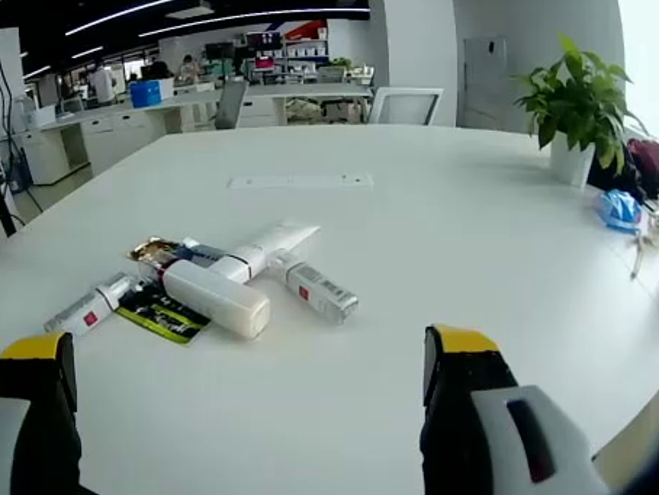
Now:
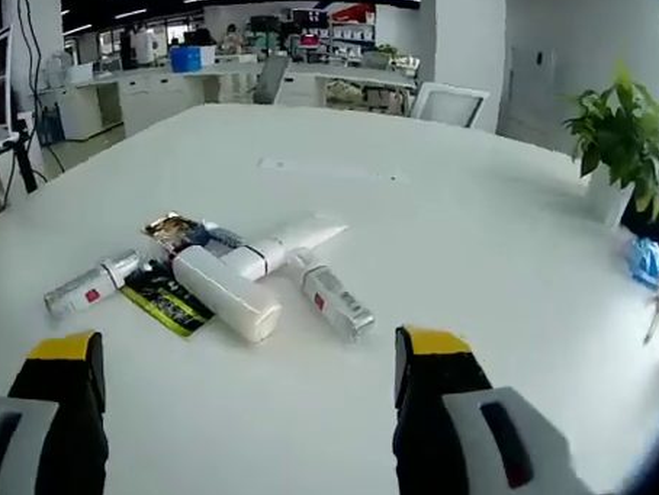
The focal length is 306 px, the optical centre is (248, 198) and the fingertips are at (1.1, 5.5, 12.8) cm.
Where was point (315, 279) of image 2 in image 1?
[297, 274]
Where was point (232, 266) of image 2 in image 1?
[219, 272]
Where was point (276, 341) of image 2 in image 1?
[269, 335]
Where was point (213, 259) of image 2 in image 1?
[200, 269]
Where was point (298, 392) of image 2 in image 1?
[297, 376]
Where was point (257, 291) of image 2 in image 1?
[246, 290]
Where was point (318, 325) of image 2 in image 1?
[305, 313]
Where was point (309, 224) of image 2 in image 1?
[285, 228]
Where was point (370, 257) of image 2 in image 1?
[345, 251]
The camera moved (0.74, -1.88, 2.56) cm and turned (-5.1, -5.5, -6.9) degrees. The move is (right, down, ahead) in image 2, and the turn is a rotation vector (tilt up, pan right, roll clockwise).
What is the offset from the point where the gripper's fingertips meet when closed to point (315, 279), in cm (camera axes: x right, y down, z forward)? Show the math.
Match in image 1: (297, 274)
Lens distortion: small
Without the rotation = (297, 274) rotated by (5.1, 5.5, 6.9) degrees = (318, 254)
Parallax in y = 254 - 279 = -25 px
Pixels from centre = 254 - 198 = 56 px
Depth = (focal length * move down - pixels from centre * move ahead) / parallax = (306 * (-1.88) - 56 * 2.56) / (-25) = (-575.28 - 143.36) / (-25) = -718.64 / (-25) = 28.7 cm
Right of the camera: about 6.6 cm
Down from the camera: about 7.9 cm
Offset = (right, down, depth) - fingertips = (6.6, 7.9, 28.7) - (1.1, 5.5, 12.8) = (5.5, 2.4, 15.9) cm
Between the fingers? no
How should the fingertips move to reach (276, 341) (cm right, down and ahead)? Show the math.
Match in image 1: (269, 335)
Lens distortion: small
Without the rotation = (269, 335) rotated by (5.1, 5.5, 6.9) degrees = (283, 308)
Parallax in y = 308 - 341 = -33 px
Pixels from centre = 308 - 198 = 110 px
Depth = (focal length * move down - pixels from centre * move ahead) / parallax = (306 * (-1.88) - 110 * 2.56) / (-33) = (-575.28 - 281.6) / (-33) = -856.88 / (-33) = 26.0 cm
Right of the camera: about 2.6 cm
Down from the camera: about 13.2 cm
Offset = (right, down, depth) - fingertips = (2.6, 13.2, 26.0) - (1.1, 5.5, 12.8) = (1.5, 7.7, 13.2) cm
Between the fingers? no
